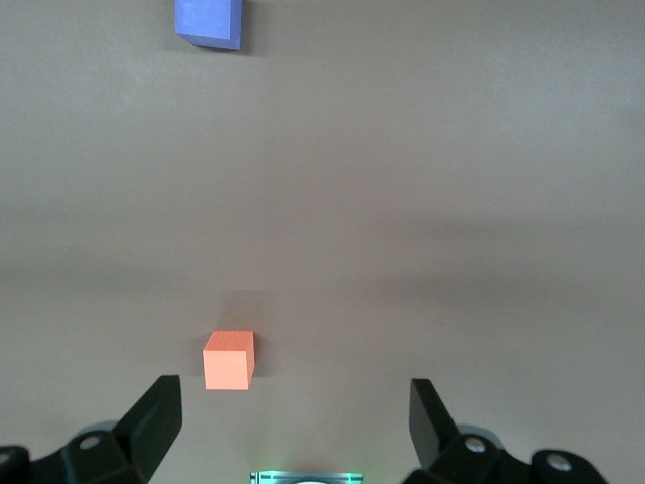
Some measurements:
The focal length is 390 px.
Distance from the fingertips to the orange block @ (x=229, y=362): 41.1 centimeters.
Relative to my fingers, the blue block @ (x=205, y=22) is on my left.
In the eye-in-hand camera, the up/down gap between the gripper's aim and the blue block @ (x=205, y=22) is 26.9 centimeters up.
